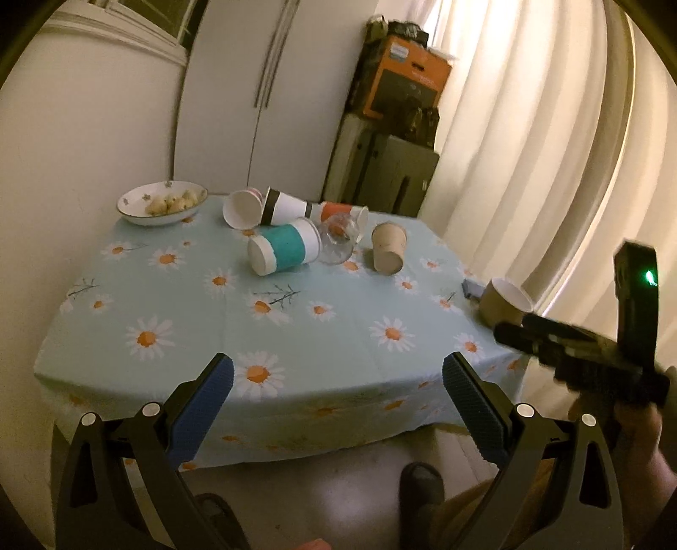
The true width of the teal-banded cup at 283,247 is 63 mm.
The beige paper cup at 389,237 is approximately 57 mm in width.
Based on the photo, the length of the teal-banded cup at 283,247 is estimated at 108 mm.
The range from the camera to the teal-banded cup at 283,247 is 351 mm.
